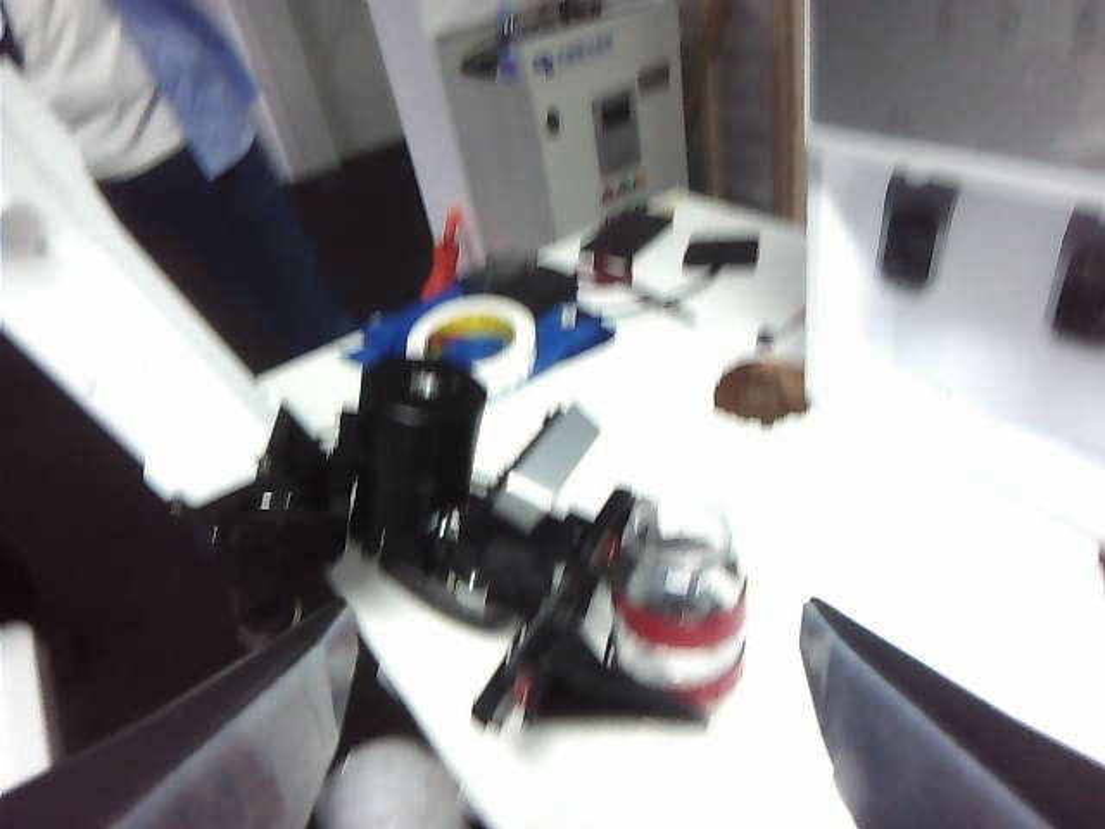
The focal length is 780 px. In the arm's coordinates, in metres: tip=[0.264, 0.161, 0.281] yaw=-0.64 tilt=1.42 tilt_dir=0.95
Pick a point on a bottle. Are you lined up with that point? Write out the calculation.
Bottle: pixel (679, 607)
Where the gripper would land if lowered vertically: below the picture
Gap right in the picture ≈ 0.031 m
Gap up in the picture ≈ 0.165 m
Picture right, in the arm's axes = (cos(yaw), sin(yaw)) = (cos(-0.64), sin(-0.64)) = (0.802, -0.597)
Picture up, in the arm's axes = (-sin(yaw), cos(yaw)) = (0.597, 0.802)
Move = gap right * picture right + gap up * picture up = 0.031 * (0.802, -0.597) + 0.165 * (0.597, 0.802) = (0.123, 0.114) m
Target = tip + move = (0.264, 0.161) + (0.123, 0.114) = (0.387, 0.275) m
Distance to move = sqrt(0.123^2 + 0.114^2) = 0.168 m
Lined up (within 0.02 m)? 0.168 >= 0.02, so no
